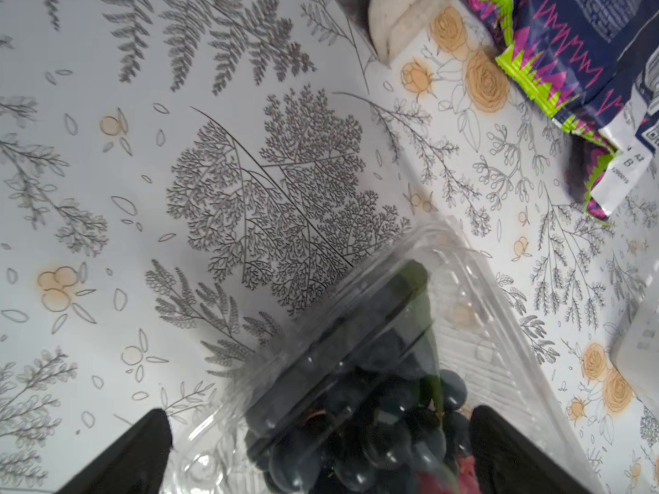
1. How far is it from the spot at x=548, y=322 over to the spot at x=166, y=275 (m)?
Best guess: 0.257 m.
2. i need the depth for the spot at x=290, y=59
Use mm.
I'd estimate 157 mm.
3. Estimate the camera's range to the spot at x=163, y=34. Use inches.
Roughly 5.3 in from the viewpoint.
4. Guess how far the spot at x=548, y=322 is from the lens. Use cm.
The depth is 23.4 cm.
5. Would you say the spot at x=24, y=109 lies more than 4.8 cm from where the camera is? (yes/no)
yes
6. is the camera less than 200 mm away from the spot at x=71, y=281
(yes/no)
yes
